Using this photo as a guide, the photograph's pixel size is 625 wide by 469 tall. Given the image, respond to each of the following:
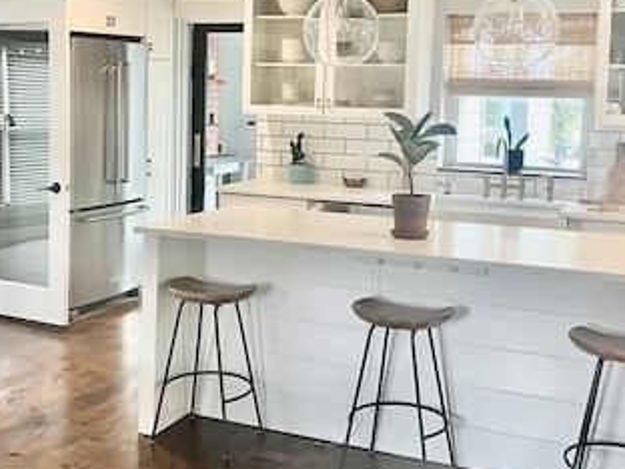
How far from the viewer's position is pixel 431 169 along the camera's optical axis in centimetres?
601

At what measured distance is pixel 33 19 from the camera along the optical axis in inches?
212

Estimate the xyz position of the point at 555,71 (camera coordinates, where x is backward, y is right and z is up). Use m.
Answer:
(-5.68, 1.51, 1.03)

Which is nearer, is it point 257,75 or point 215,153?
point 257,75

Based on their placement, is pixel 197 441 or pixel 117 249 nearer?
pixel 197 441

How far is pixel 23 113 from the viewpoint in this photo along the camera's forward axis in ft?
18.3

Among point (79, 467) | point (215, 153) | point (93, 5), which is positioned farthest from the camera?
point (215, 153)

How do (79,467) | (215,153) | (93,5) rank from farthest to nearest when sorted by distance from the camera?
(215,153)
(93,5)
(79,467)

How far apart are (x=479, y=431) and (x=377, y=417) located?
1.42 ft

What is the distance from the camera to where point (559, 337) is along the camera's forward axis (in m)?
3.80

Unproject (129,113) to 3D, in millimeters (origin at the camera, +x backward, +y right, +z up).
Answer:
(-6224, -1321, 873)

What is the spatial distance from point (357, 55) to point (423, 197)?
2.40 ft

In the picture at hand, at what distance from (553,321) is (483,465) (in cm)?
69

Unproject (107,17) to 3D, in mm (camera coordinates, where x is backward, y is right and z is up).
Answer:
(-5843, -1403, 1488)

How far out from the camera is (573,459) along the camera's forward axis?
3795 mm

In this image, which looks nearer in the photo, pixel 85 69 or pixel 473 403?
pixel 473 403

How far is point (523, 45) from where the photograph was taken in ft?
12.7

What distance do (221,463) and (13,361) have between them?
1.75 m

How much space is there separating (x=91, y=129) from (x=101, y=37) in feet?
2.10

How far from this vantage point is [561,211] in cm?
530

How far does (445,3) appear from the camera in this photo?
5.90m

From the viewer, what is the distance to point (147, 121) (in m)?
6.49

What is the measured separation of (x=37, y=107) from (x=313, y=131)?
1984 mm
